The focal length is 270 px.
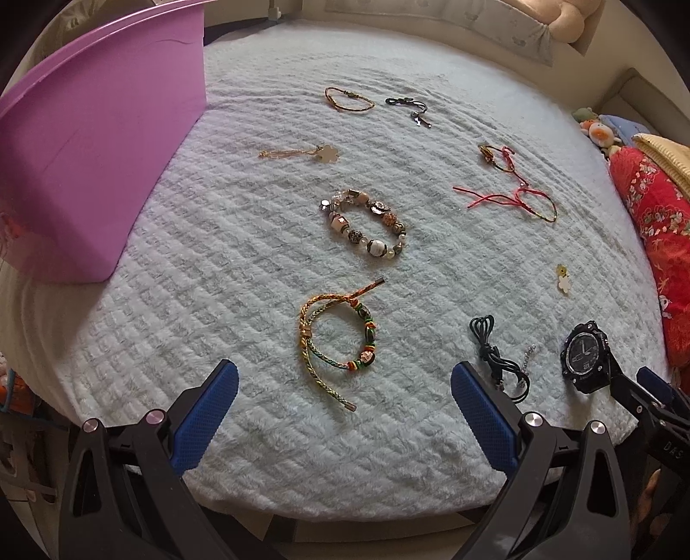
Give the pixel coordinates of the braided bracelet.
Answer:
(339, 338)

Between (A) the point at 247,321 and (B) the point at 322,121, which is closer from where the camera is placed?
(A) the point at 247,321

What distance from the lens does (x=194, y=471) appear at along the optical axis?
0.12 metres

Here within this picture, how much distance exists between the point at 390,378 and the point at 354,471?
2.58 inches

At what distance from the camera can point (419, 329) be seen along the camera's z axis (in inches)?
7.02

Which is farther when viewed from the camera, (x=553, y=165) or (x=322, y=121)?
(x=553, y=165)

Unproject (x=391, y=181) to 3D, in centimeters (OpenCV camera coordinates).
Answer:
(4.5, -10.4, 23.9)

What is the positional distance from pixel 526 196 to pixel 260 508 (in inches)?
16.55

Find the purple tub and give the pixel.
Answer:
[99,142]

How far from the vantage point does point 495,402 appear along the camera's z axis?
78 millimetres

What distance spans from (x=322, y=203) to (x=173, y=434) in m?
0.20

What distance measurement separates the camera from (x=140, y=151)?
0.531 ft

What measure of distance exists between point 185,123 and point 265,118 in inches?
4.10

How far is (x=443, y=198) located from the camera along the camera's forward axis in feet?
0.78

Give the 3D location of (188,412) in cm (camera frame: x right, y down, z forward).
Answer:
(-5.4, 4.2, 7.2)

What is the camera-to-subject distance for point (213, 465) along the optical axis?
0.12m

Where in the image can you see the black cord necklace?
[500,360]

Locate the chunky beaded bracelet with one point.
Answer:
(365, 226)

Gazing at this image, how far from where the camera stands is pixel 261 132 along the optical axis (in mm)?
258

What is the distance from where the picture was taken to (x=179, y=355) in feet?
0.48

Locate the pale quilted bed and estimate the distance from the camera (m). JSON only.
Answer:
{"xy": [242, 241], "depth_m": 0.191}
